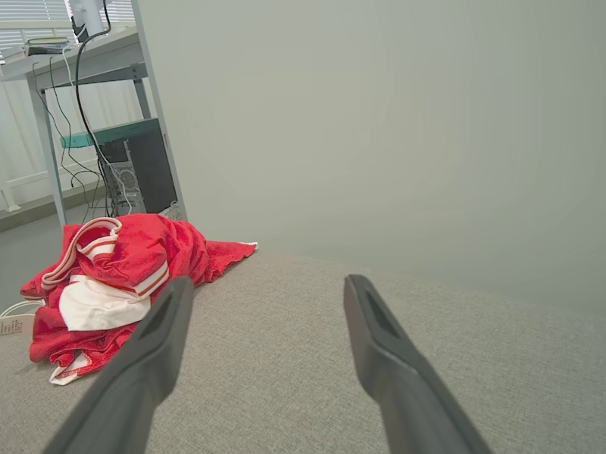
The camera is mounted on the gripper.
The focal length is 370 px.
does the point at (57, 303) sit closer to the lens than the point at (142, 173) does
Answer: Yes
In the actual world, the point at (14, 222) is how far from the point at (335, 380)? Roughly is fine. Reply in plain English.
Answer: A straight line from the point at (14, 222) to the point at (335, 380) would be 261 cm long.
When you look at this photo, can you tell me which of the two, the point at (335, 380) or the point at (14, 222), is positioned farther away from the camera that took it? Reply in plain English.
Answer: For the point at (335, 380) versus the point at (14, 222), the deeper object is the point at (14, 222).
